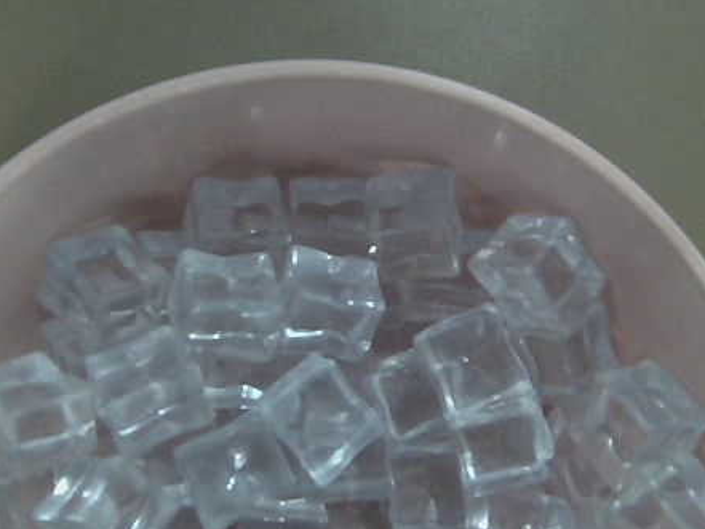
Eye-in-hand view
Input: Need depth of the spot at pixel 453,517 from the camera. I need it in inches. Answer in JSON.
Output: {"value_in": 8.0}
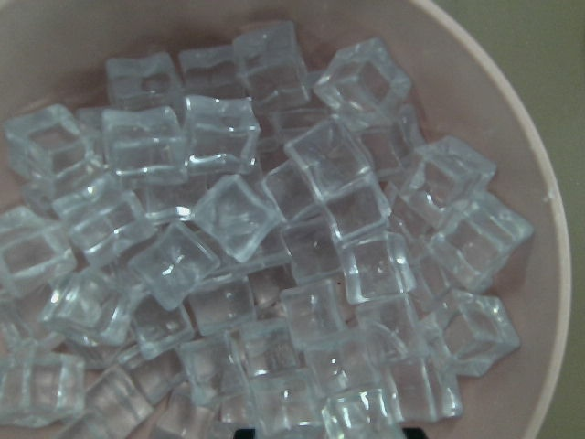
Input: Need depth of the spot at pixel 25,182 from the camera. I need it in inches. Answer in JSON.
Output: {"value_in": 5.7}
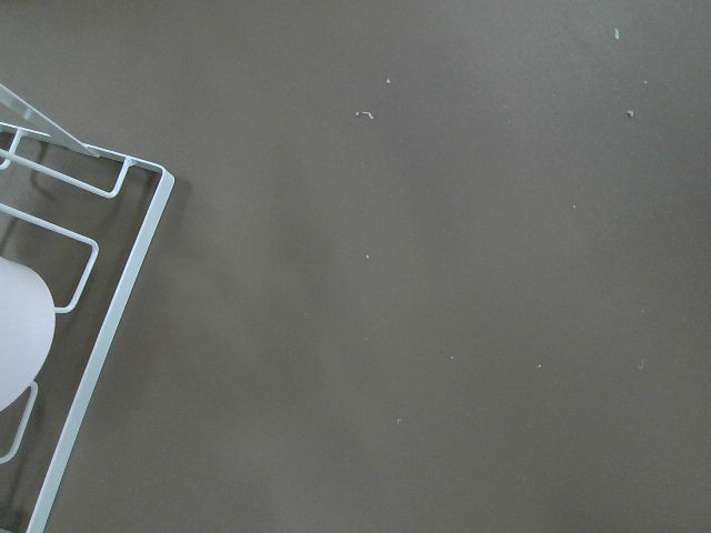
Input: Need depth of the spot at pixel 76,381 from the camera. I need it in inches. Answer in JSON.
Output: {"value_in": 11.9}
